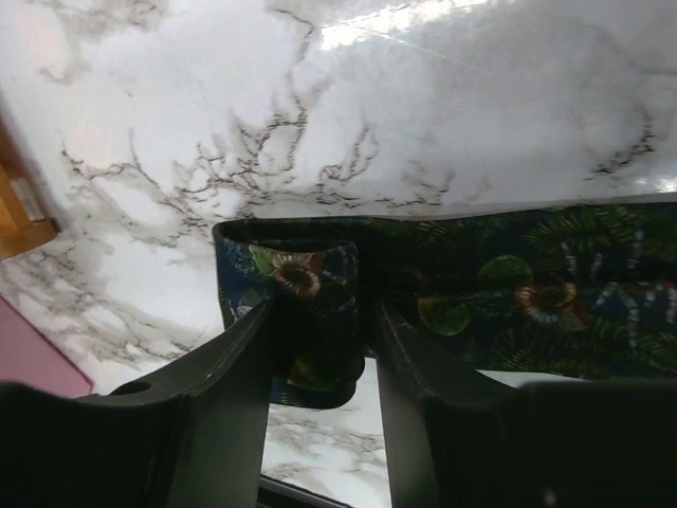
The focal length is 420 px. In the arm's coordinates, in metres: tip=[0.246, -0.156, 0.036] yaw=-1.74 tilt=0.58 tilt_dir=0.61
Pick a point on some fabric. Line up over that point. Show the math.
Fabric: pixel (563, 291)
Where the gripper would land: (323, 311)
Gap right in the image ≈ 0.075 m
Gap up in the image ≈ 0.018 m
Image right, in the arm's axes = (cos(yaw), sin(yaw)) = (cos(-1.74), sin(-1.74)) = (-0.168, -0.986)
Image up, in the arm's axes = (-sin(yaw), cos(yaw)) = (0.986, -0.168)
Move = gap right × image right + gap up × image up = 0.075 × (-0.168, -0.986) + 0.018 × (0.986, -0.168) = (0.005, -0.077) m
Goal = tip + move = (0.246, -0.156) + (0.005, -0.077) = (0.251, -0.233) m
Length of the move = √(0.005² + (-0.077)²) = 0.077 m
Lined up before moving (within 0.02 m)? 0.077 ≥ 0.02, so no
